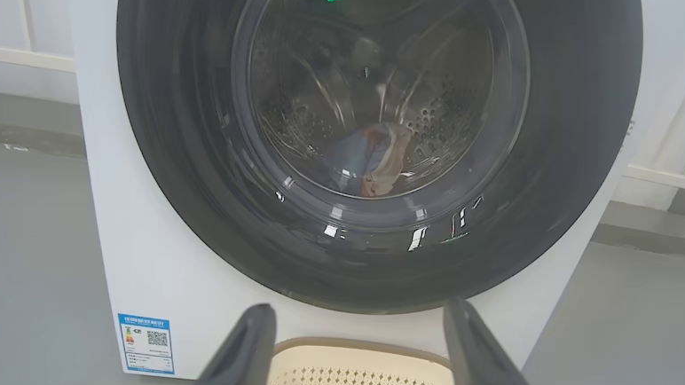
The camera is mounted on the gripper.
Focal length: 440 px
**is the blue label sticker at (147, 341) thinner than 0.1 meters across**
Yes.

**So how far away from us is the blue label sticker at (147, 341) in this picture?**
58.0 centimeters.

